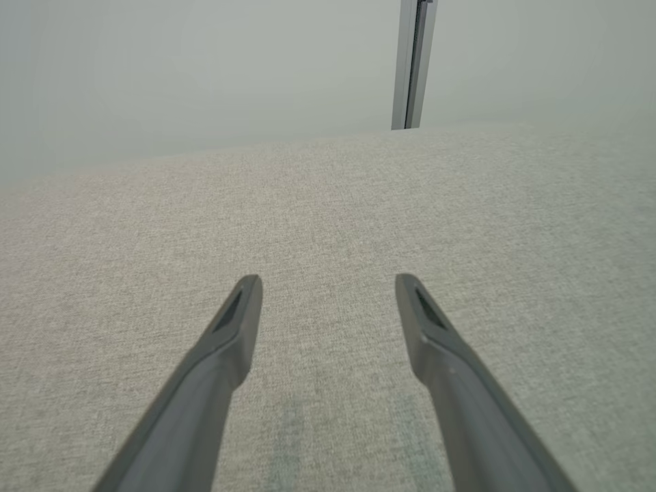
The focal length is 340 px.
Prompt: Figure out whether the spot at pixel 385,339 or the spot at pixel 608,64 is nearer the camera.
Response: The spot at pixel 385,339

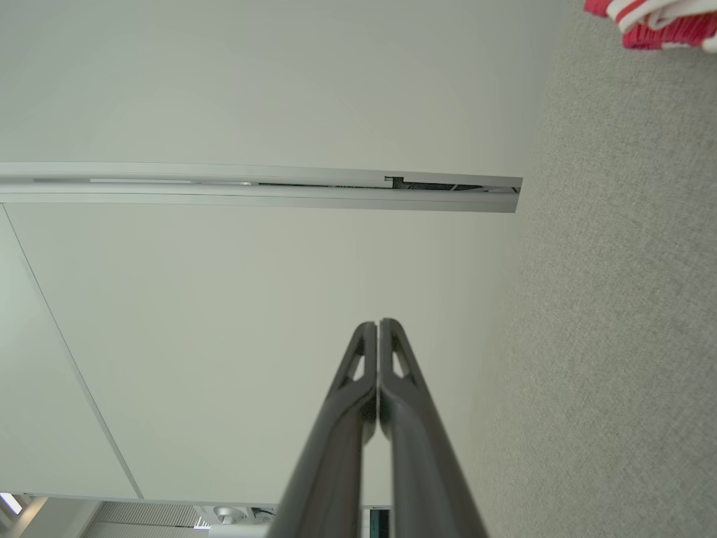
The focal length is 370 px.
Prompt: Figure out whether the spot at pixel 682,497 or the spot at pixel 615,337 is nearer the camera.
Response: The spot at pixel 682,497

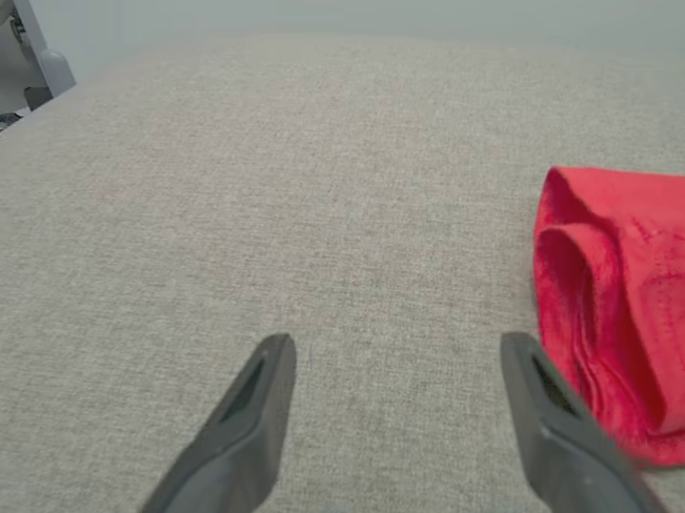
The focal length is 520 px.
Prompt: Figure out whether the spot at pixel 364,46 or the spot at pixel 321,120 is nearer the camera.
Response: The spot at pixel 321,120

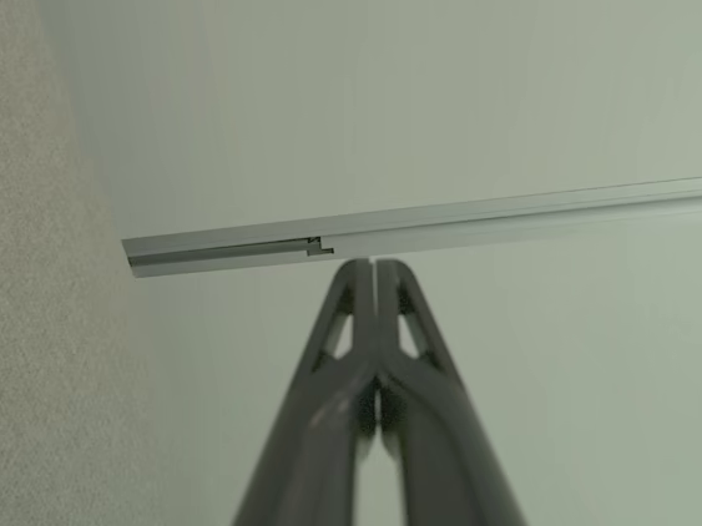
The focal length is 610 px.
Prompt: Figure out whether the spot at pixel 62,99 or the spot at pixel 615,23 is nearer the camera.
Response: The spot at pixel 62,99

